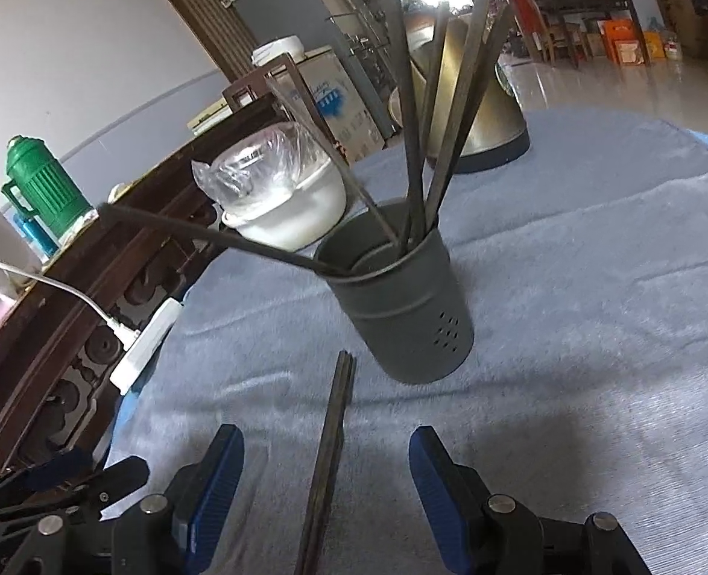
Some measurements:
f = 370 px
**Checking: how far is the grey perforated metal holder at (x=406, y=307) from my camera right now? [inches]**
around 8.0 in

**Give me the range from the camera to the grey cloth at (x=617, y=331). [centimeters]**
around 19.9 cm

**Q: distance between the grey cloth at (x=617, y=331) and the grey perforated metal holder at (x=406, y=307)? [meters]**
around 0.147 m

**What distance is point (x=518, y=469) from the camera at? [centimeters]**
around 16.9 cm

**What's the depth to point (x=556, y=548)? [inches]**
around 2.4 in

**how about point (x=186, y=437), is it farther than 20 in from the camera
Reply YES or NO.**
NO

